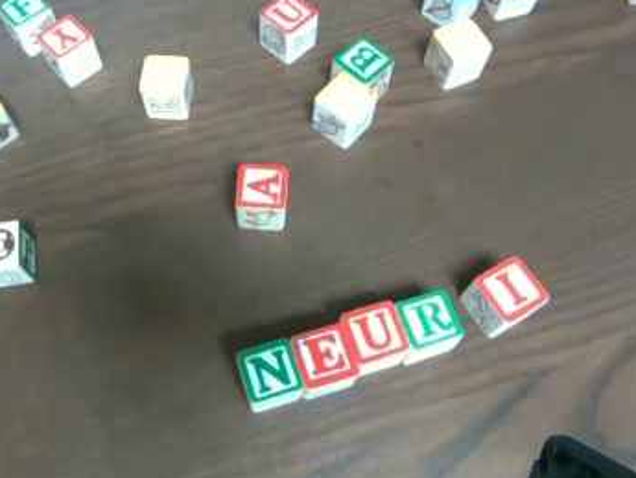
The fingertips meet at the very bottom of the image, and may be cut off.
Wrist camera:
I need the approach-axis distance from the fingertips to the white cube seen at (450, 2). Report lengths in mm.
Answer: Something like 383 millimeters.
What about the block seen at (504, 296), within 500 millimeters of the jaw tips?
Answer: Yes
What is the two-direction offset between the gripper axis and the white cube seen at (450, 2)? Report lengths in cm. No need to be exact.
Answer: It's 15 centimeters right and 5 centimeters up.
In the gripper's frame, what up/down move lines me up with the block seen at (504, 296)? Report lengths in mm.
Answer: Shift 89 millimeters down.
